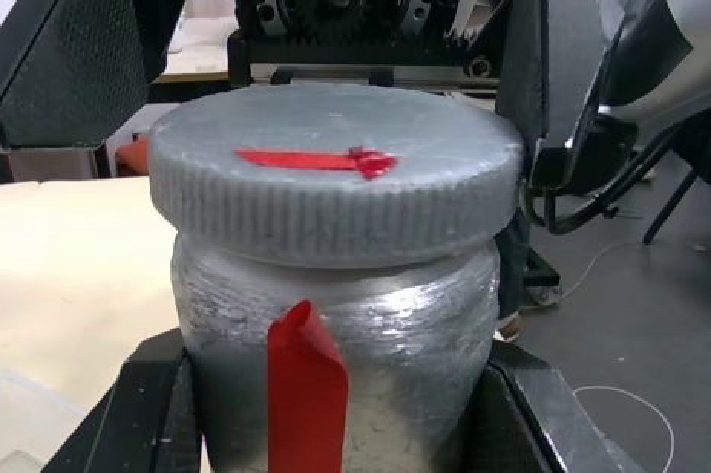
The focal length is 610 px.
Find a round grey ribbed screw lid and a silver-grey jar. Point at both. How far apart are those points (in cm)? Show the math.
Round grey ribbed screw lid: at (445, 198), depth ≈ 6.2 cm
Silver-grey jar: at (391, 251), depth ≈ 6.3 cm
Difference in the image plane ≈ 0.8 cm
Depth difference = 6.3 - 6.2 = 0.1 cm
Total distance = √(difference in the image plane² + depth difference²) = √(0.8² + 0.1²) = 0.8 cm
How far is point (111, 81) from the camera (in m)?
0.109
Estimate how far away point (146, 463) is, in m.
0.065
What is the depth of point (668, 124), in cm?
31.7
